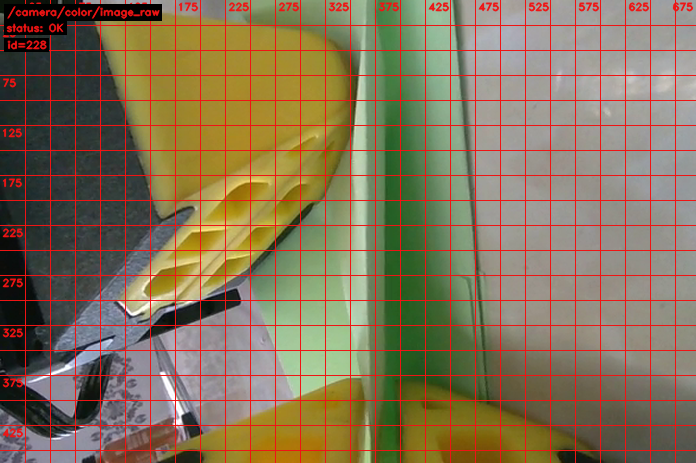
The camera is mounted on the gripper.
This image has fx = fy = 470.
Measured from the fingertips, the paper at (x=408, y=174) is 46 millimeters away.
